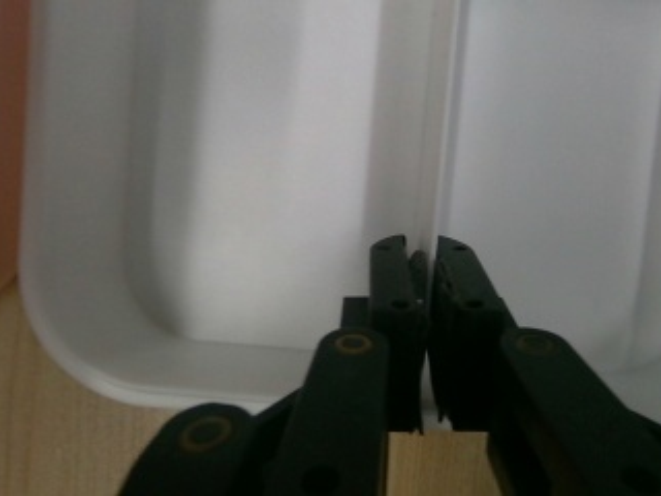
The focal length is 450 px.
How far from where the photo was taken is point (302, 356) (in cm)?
9.9

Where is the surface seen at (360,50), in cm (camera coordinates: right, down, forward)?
(0.8, -5.0, 11.3)

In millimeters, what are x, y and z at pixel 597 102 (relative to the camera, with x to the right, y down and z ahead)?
(71, -39, 112)

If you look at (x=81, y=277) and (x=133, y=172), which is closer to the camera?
(x=81, y=277)

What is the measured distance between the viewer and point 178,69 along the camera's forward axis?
0.115m

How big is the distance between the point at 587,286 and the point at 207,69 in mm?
107

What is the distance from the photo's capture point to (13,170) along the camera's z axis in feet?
0.345

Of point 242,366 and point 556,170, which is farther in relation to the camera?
point 556,170

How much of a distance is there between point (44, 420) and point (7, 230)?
52mm

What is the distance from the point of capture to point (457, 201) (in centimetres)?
10.0

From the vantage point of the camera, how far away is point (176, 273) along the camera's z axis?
0.119m

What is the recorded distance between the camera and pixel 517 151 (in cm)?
11.4

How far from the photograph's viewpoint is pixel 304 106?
0.377ft

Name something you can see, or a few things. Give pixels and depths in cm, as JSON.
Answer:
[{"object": "tray", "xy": [240, 207], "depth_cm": 11.7}]

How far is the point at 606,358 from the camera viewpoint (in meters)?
0.104

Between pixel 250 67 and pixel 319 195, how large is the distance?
3.6cm

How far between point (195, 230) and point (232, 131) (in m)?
0.027
